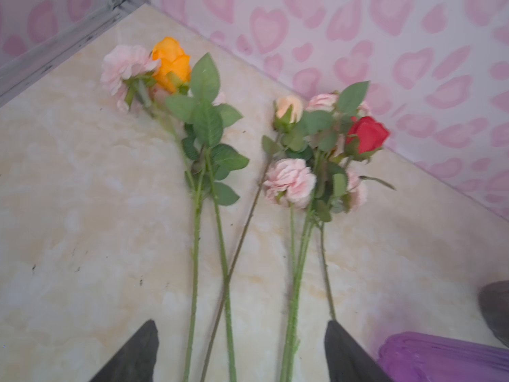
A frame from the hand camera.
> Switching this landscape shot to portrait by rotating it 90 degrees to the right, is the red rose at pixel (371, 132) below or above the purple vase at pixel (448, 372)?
Above
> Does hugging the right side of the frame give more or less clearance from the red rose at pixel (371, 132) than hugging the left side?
Less
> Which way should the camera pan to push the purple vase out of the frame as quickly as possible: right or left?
Left
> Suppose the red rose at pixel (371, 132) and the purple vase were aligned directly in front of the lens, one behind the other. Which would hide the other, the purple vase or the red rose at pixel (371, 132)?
The purple vase
